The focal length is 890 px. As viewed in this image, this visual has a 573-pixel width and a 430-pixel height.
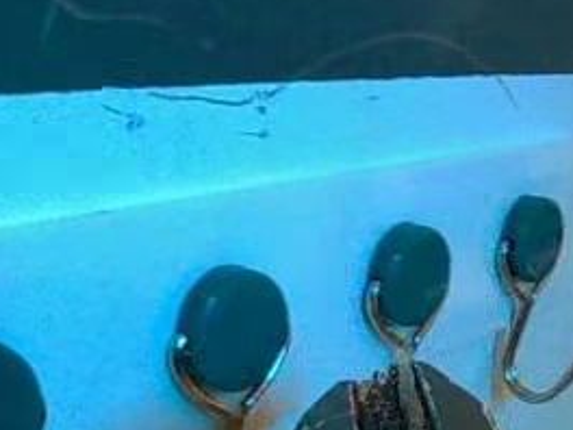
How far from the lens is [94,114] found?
110 millimetres

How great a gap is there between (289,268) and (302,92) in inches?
1.06

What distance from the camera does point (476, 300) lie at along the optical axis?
18.2 cm

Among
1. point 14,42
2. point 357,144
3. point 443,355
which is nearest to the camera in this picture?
point 14,42

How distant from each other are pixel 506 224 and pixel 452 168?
0.080 ft

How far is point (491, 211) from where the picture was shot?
18.0 cm

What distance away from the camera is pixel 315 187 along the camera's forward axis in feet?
0.461

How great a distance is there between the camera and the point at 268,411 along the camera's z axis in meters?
0.137

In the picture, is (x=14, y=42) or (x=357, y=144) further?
(x=357, y=144)

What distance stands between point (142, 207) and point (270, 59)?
0.100ft

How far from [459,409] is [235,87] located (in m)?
0.057

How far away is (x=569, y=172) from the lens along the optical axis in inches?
7.96

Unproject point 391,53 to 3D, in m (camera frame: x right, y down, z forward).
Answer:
(0.018, -0.027, 0.151)

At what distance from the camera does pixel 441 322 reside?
173 millimetres

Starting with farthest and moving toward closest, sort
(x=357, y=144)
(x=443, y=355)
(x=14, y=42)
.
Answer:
1. (x=443, y=355)
2. (x=357, y=144)
3. (x=14, y=42)

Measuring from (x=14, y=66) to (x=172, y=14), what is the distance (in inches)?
0.95

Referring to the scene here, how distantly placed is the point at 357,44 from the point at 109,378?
66 mm

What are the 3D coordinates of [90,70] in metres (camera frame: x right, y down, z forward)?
(-0.024, -0.017, 0.109)

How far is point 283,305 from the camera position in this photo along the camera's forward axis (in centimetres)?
13.3

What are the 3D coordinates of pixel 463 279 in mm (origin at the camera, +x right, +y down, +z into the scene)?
(35, 13, 177)

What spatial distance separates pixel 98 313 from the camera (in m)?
0.113

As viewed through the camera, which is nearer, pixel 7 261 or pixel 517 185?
pixel 7 261

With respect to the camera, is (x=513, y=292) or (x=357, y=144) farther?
(x=513, y=292)
